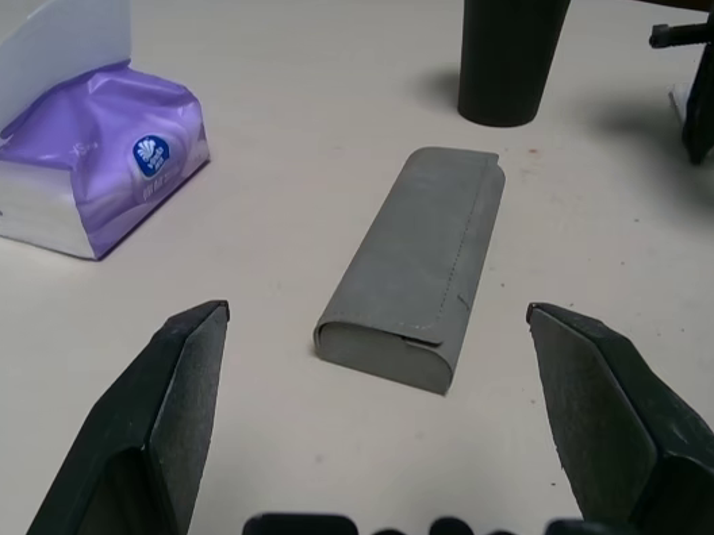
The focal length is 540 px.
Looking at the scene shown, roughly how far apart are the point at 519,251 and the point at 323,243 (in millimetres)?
104

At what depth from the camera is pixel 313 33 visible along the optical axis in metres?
0.565

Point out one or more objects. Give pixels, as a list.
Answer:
- grey glasses case [415, 264]

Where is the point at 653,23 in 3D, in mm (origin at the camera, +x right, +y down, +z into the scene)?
(309, -255, 564)

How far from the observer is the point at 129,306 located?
255 millimetres

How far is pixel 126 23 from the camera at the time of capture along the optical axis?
296 mm

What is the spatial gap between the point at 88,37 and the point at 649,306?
0.315 m

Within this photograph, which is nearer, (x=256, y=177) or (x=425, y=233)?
(x=425, y=233)

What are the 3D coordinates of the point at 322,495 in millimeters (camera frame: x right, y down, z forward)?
(-12, 79, 184)

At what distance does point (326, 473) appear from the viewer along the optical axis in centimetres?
19.1

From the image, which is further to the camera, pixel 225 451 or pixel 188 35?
pixel 188 35

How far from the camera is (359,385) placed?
0.720ft

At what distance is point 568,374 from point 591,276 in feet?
0.601

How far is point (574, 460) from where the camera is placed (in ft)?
0.325

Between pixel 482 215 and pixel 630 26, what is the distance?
0.429 meters

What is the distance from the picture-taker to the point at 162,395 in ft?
0.269

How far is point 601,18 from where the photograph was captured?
0.581 meters

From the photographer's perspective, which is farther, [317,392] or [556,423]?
[317,392]
